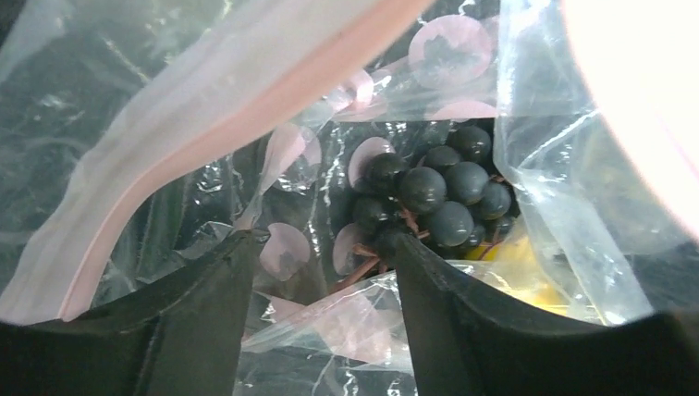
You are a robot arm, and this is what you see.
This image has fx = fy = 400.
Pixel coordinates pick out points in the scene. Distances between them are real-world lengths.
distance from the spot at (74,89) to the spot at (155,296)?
I get 2.8 inches.
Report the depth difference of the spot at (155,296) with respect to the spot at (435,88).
Roughly -4.1 inches.
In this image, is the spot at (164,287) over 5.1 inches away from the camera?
No.
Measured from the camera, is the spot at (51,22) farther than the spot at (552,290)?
No.
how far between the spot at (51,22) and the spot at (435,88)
About 5.9 inches, straight-line.
